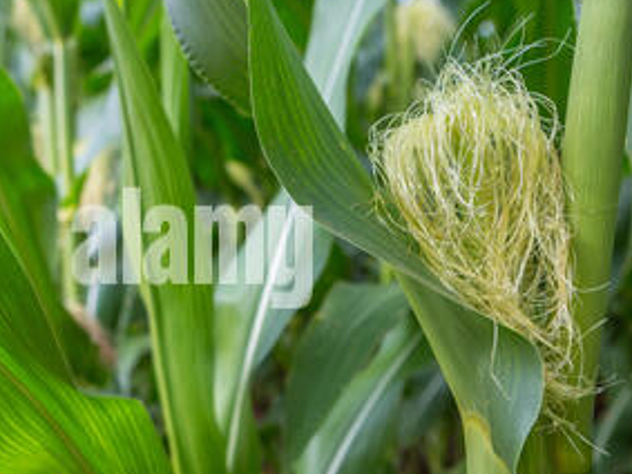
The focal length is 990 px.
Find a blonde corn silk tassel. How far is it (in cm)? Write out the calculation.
Location: (487, 204)
Opposite edges: (438, 79), (559, 423)
Size in the image = √((559 - 438)² + (423 - 79)²) = 365 px
True size ≈ 13.6 cm
Distance from the camera = focal length × true size / size in the image = 990 × 13.6 / 365 = 36.9 cm
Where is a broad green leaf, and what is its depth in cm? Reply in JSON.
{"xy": [353, 217], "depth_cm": 36.1}
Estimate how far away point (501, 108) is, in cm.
36.5
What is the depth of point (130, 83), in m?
0.461
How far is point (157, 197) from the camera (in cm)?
47.2
